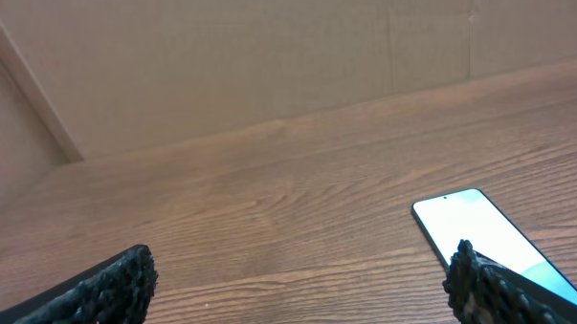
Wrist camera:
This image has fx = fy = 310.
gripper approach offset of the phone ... 18.0 cm
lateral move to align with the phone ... 15.1 cm right
